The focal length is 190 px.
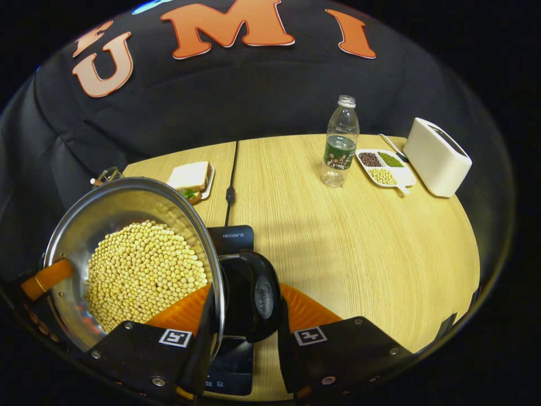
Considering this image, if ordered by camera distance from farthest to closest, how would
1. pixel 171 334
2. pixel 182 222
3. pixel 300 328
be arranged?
pixel 182 222
pixel 300 328
pixel 171 334

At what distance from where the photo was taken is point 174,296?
5.40 inches

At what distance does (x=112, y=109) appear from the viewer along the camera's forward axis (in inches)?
14.01

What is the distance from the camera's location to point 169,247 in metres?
0.170

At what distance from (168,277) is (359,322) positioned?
6.88 inches

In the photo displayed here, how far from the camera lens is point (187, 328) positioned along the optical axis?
64 mm

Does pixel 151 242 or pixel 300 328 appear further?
pixel 151 242

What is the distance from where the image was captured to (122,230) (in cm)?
17.5

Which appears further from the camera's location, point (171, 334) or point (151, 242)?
point (151, 242)

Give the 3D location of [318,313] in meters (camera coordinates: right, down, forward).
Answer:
(0.031, 0.072, 0.085)

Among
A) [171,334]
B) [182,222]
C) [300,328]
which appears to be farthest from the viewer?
[182,222]

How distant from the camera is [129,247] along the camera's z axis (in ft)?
0.532

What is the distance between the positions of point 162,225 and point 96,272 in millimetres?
132

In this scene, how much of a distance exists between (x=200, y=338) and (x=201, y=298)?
0.044 metres

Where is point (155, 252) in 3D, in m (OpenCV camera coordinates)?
(-0.128, 0.064, 0.165)

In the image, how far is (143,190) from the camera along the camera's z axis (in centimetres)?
15.3

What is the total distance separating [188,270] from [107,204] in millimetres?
141

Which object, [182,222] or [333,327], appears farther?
[182,222]

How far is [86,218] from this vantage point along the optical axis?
0.142m

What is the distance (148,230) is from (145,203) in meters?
0.042

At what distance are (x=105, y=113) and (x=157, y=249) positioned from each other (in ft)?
2.127

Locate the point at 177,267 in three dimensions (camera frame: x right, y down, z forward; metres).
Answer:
(-0.094, 0.076, 0.156)

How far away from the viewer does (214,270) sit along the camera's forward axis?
0.105m
